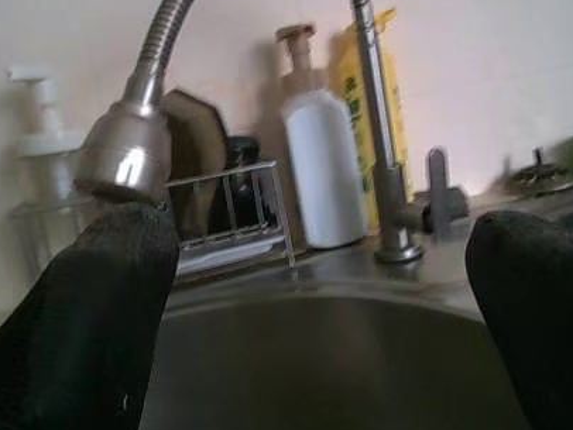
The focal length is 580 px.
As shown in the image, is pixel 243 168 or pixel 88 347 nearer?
pixel 88 347

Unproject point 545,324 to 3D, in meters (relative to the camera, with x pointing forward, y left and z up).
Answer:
(0.080, -0.036, -0.015)

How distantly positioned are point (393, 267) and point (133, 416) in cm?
37.2

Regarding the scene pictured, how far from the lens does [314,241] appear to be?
48.8 cm

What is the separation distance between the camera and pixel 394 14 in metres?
0.526

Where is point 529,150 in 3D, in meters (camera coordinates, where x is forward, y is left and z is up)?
(0.606, -0.261, 0.070)

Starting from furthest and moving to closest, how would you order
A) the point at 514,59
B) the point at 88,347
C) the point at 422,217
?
1. the point at 514,59
2. the point at 422,217
3. the point at 88,347

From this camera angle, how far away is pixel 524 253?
86 millimetres

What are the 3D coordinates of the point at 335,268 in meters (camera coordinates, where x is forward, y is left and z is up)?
(0.452, -0.037, -0.042)

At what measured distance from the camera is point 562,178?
55.6 centimetres

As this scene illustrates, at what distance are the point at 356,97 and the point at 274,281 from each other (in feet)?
0.596

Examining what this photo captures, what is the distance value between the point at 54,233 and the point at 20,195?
0.195 ft

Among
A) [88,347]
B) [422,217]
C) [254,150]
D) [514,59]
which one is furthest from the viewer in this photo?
[514,59]

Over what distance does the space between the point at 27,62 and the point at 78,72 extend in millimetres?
40

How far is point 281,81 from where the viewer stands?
502 millimetres

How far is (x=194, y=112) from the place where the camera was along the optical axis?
0.422 meters

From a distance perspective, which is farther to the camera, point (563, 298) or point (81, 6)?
point (81, 6)

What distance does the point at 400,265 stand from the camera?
43.9 centimetres

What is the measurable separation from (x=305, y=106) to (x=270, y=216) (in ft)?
0.315

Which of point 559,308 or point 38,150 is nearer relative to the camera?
point 559,308

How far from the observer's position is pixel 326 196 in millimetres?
482

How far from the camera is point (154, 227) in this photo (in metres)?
0.091

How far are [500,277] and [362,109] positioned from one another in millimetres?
424
